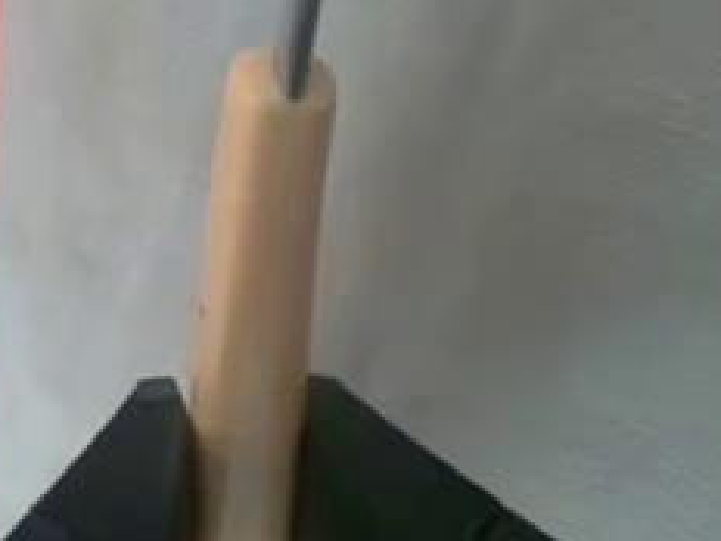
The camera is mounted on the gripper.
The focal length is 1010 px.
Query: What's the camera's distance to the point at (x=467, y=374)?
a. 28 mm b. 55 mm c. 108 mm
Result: c
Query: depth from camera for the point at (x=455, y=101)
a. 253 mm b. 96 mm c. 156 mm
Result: b
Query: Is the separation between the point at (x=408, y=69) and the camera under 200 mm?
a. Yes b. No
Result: a
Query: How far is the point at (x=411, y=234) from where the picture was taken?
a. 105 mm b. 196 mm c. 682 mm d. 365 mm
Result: a
